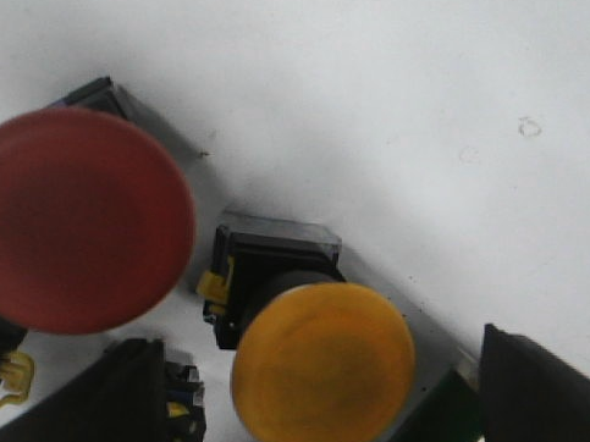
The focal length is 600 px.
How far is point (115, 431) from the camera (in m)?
0.090
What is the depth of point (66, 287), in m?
0.100
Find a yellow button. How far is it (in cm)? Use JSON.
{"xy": [324, 365], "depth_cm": 11.9}
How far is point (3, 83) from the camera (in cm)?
15.6
